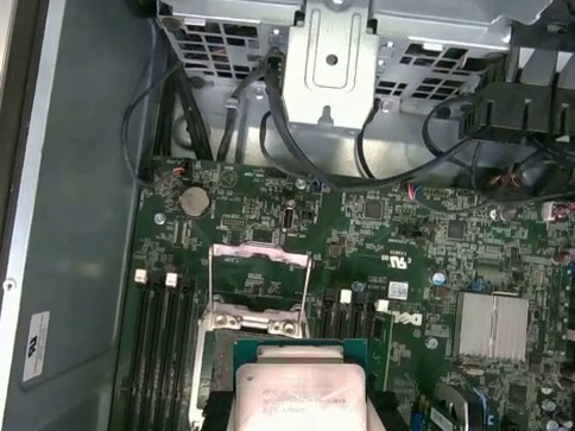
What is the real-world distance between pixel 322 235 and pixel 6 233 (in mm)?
199

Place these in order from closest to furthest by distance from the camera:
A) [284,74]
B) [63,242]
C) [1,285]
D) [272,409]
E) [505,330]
[272,409]
[1,285]
[63,242]
[284,74]
[505,330]

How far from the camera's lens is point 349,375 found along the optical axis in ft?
0.504

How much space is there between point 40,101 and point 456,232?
0.263 meters

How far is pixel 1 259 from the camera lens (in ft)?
0.573

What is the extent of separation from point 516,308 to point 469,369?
52 millimetres

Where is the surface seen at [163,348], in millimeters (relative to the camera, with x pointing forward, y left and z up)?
(314, 84, -90)

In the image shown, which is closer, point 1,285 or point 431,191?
point 1,285

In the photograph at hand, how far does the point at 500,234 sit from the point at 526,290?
4.2 centimetres

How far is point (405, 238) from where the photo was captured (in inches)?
12.83

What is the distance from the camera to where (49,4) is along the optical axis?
0.605 ft

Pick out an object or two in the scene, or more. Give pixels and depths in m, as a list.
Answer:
- silver heatsink (492, 324): 0.311 m
- cpu cover (260, 281): 0.322 m

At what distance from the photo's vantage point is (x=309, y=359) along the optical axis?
0.520 ft

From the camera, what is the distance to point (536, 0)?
0.692 feet

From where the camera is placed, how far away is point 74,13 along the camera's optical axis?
0.198 m

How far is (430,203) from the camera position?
0.329 m

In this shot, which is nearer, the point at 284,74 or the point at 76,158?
the point at 76,158

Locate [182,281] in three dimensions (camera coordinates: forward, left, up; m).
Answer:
(0.310, 0.070, -0.044)
